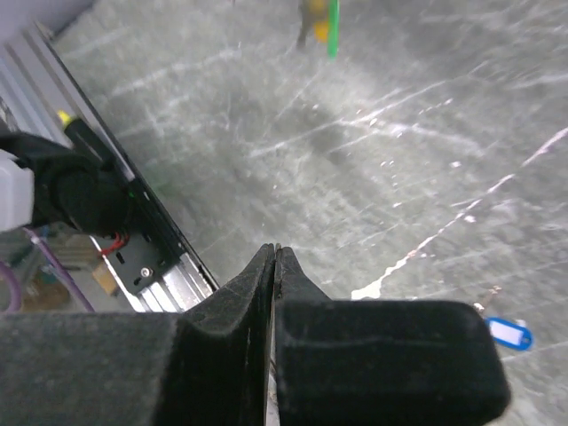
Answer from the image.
1. Camera distance of the surface at column 235, row 36, in cm? Tell me briefly.
I'd say 42.6 centimeters.
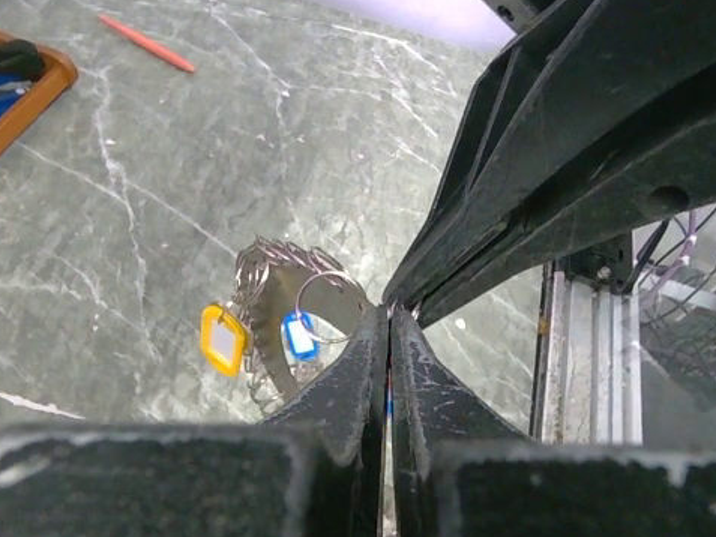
2. Camera distance of the surface at column 150, row 351, in cm? Tell me briefly.
I'd say 47.9 centimeters.
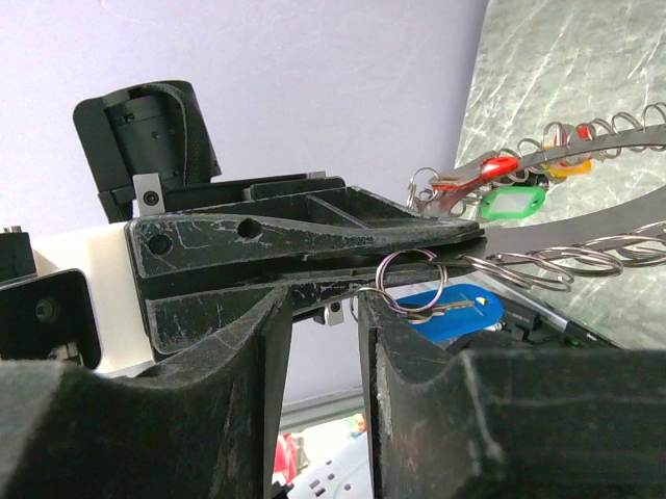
3. Camera distance of the surface at column 250, row 450, in cm? Tell me briefly.
I'd say 8.7 centimeters.
